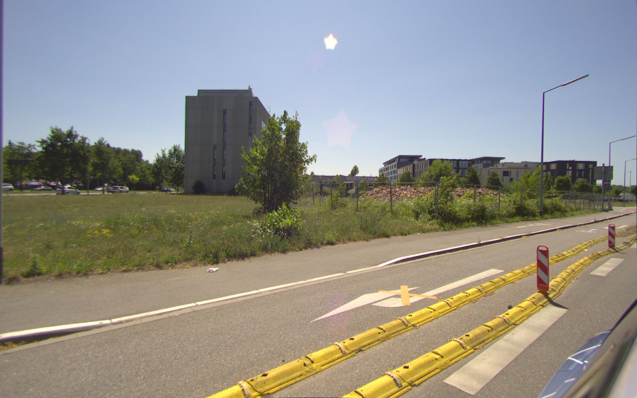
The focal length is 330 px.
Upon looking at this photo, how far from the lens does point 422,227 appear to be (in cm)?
1266

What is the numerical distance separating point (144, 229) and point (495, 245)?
10.9m

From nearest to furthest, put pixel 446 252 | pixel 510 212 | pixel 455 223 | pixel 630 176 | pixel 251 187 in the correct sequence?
pixel 446 252 < pixel 455 223 < pixel 251 187 < pixel 510 212 < pixel 630 176

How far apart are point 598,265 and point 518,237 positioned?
16.9 ft

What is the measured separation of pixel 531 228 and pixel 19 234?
19.3 metres

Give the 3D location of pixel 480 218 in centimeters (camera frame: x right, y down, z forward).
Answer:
(856, 114, 1691)

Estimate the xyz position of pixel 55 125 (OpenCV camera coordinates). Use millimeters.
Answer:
(-40910, -10575, 52173)

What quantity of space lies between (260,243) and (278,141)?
9.81m

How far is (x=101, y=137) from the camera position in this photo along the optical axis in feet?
201

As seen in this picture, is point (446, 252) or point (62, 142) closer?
point (446, 252)

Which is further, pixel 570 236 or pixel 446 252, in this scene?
pixel 570 236

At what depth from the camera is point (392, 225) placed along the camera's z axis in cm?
1212

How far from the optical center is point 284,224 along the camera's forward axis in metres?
8.91

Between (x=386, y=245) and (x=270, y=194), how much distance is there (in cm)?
847

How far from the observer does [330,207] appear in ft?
70.5

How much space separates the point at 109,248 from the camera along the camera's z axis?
6789 mm

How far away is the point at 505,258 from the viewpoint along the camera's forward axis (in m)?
8.02

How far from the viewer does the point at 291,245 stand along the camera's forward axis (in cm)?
844

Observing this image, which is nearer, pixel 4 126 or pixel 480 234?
pixel 4 126

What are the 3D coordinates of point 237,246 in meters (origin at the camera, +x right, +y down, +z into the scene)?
(-1.76, 1.13, 7.57)

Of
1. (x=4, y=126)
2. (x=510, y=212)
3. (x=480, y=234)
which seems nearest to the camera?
(x=4, y=126)

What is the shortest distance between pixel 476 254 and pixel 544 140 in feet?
60.5

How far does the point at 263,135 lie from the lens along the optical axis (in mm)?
17534
